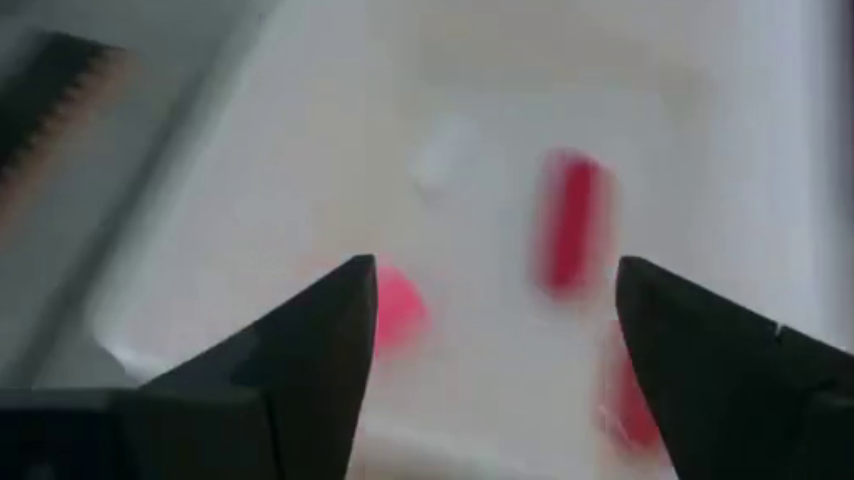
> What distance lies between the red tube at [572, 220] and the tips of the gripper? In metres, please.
0.368 meters
